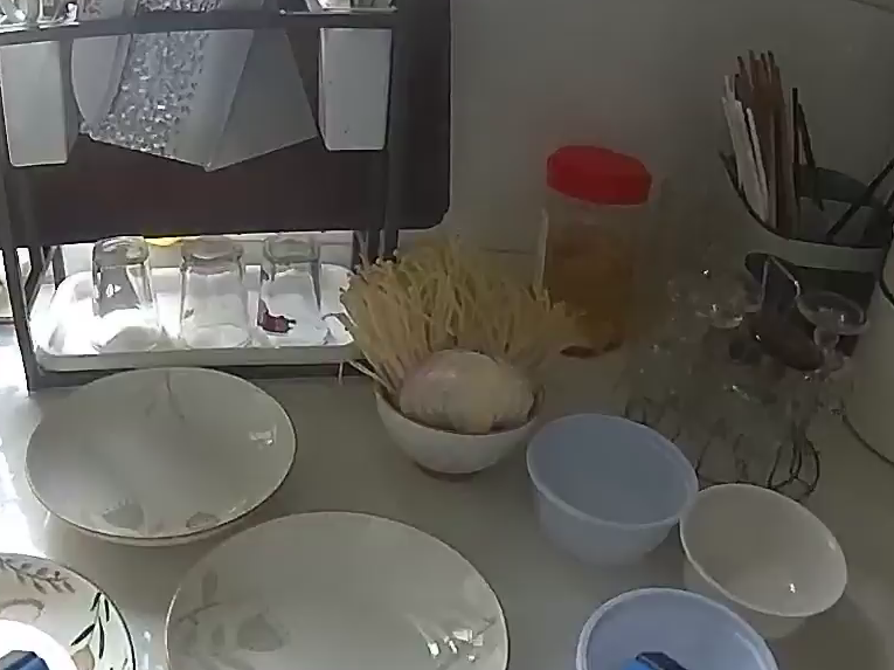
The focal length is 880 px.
Along the camera's viewing axis, the white bowl at (616, 485) is 62 centimeters out.
The true width of the deeper cream plate at (161, 454) is 18 centimeters.
The deeper cream plate at (161, 454) appears at a camera distance of 63 centimeters.
